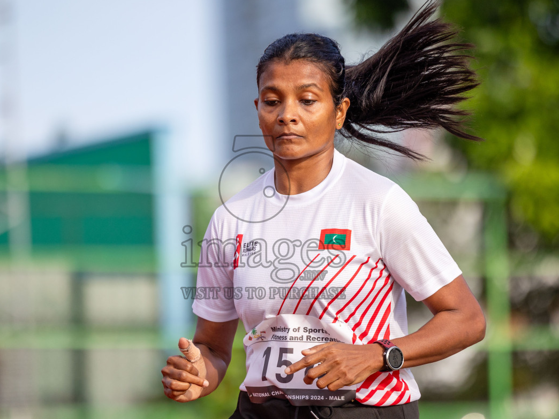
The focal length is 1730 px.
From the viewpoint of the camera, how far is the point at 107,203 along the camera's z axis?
672 inches

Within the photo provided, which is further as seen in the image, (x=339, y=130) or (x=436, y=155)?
(x=436, y=155)

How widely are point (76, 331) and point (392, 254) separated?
9.56 m

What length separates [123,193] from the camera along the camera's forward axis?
16.2 meters

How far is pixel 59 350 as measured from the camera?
46.4 ft

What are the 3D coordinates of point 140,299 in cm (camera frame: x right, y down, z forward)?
(-116, 75, 1453)

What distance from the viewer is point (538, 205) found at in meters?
15.1

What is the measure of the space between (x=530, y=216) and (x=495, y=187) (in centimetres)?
51

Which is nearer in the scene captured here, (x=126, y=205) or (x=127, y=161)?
(x=126, y=205)

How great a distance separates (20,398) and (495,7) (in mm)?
5593

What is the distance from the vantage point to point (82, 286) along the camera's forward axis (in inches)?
566

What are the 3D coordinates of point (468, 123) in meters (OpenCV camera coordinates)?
(0.75, -0.34, 6.88)

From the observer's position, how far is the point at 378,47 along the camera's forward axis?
21.9 ft

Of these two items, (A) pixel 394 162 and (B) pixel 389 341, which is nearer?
(B) pixel 389 341

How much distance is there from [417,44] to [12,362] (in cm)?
858

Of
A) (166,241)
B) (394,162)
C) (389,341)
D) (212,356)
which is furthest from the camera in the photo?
(166,241)

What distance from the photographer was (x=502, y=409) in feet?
49.8

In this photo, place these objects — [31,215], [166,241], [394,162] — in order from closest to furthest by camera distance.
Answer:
[394,162]
[166,241]
[31,215]

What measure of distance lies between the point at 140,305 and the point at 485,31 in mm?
4055

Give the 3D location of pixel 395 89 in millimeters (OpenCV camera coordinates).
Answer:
(396, -410, 5904)

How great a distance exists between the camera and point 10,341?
13.9 m

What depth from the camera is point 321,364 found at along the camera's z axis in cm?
440

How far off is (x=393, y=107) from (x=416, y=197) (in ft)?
31.1
